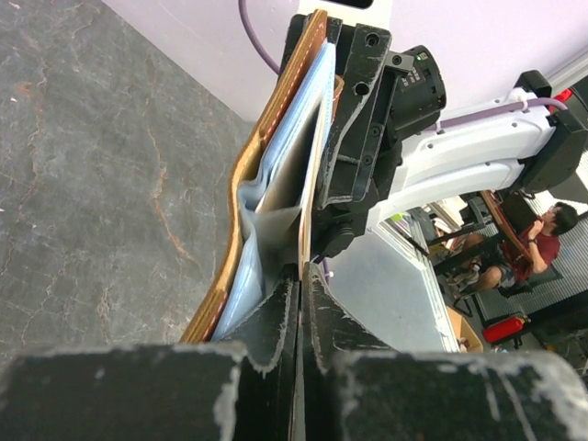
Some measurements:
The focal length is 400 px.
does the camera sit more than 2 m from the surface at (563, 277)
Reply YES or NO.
YES.

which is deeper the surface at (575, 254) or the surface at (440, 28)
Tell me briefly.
That would be the surface at (575, 254).

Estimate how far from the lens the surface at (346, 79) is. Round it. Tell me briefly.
0.22 m, roughly.

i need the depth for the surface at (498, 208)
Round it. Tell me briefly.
Roughly 3.28 m.

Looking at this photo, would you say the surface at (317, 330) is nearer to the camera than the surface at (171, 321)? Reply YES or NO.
YES.

